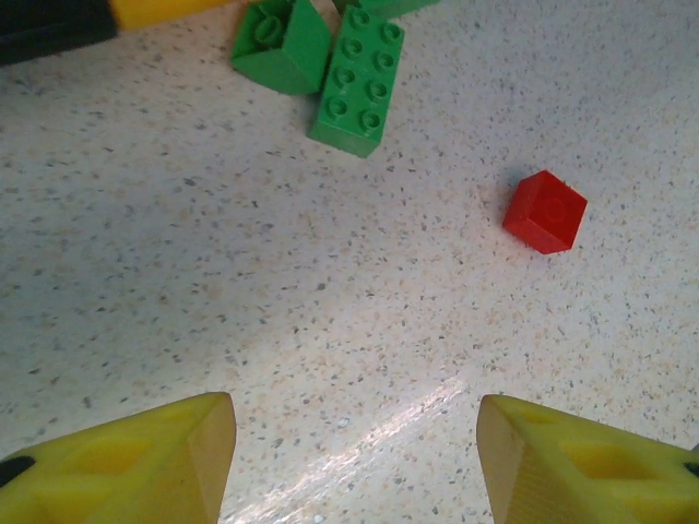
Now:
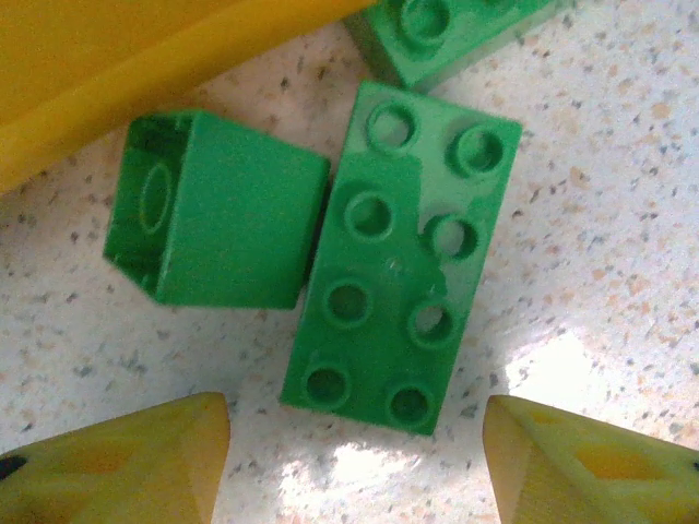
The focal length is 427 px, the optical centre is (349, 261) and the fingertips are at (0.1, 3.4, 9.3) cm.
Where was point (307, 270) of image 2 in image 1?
[325, 74]
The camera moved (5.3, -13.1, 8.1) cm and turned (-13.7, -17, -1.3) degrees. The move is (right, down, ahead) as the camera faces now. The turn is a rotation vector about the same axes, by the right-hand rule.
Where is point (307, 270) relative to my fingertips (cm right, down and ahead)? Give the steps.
In image 1: (325, 74)
Lens distortion: small
Without the rotation = (325, 74) rotated by (13.7, 17, 1.3) degrees = (467, -74)
Disparity in y = -74 − 270 = -344 px
Pixels from centre = -74 − 261 = -335 px
Depth = (focal length × move down − pixels from centre × move ahead) / disparity = (427 × (-13.1) − (-335) × 8.1) / (-344) = (-5593.7 − (-2713.5)) / (-344) = -2880.2 / (-344) = 8.4 cm
Right of the camera = (x − centre x) × depth / focal length = (307 − 349) × 8.4 / 427 = -0.8 cm
Down from the camera = (y − centre y) × depth / focal length = (270 − 261) × 8.4 / 427 = 0.2 cm
From the fingertips = (right, down, depth) − fingertips = (-0.8, 0.2, 8.4) − (0.1, 3.4, 9.3) = (-0.9, -3.2, -0.9) cm
Between the fingers? no
